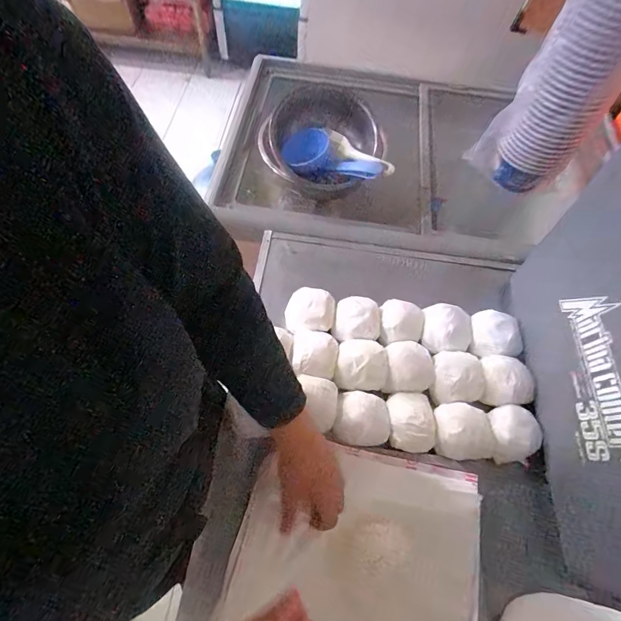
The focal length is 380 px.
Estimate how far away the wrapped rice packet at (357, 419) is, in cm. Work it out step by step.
Edges: (332, 428), (390, 427)
Actual size ≈ 8.4 cm
Apparent size = √((390 - 332)² + (428 - 427)²) = 58 px
Distance = focal length · actual size / apparent size = 380 · 8.4 / 58 = 55.0 cm
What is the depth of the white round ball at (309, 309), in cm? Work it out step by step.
Edges: (284, 310), (335, 310)
Actual size ≈ 8.3 cm
Apparent size = 335 - 284 = 51 px
Distance = focal length · actual size / apparent size = 380 · 8.3 / 51 = 61.8 cm
